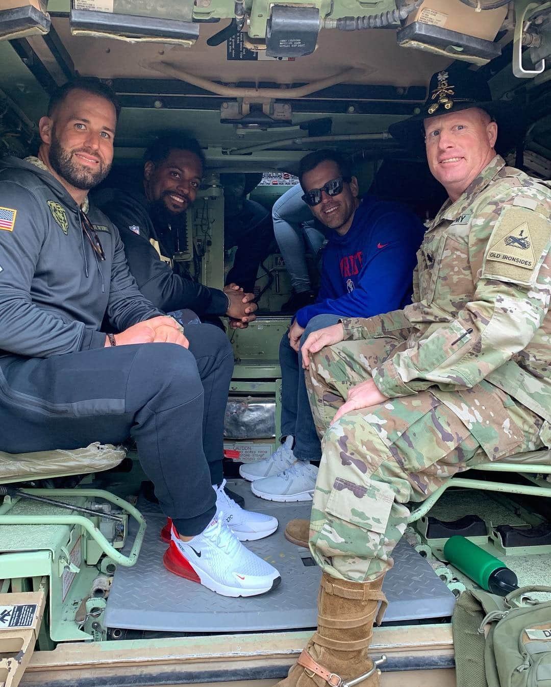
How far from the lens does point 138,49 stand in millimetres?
2627

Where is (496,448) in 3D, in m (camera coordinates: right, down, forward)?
(0.69, 0.33, 1.86)

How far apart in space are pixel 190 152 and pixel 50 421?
2.15m

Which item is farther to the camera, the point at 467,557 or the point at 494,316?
the point at 467,557

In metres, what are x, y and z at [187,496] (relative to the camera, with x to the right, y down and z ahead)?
(-0.29, 0.50, 1.95)

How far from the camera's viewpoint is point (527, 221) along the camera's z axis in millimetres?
1878

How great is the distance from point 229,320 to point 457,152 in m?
1.83

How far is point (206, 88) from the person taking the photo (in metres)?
2.76

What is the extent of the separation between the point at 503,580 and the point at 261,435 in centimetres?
151

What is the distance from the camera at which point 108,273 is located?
249 cm

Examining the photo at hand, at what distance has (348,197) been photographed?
3.30m

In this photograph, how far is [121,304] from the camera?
2.60 m

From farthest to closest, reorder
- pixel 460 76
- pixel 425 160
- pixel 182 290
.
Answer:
pixel 425 160 > pixel 182 290 > pixel 460 76

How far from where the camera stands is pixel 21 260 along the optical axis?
2.01 m

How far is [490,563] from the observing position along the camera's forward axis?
2.11 m

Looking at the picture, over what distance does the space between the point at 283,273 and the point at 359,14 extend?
272 centimetres

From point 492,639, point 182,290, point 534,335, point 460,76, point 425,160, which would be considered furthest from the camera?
point 425,160

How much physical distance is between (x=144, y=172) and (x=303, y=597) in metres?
2.65

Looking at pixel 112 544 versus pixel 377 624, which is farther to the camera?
pixel 112 544

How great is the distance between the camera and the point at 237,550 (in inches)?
81.4

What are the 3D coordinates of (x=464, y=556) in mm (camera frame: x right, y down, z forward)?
(703, 792, 2201)

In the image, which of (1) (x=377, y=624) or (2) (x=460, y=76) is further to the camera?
(2) (x=460, y=76)

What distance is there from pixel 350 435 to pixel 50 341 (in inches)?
39.8
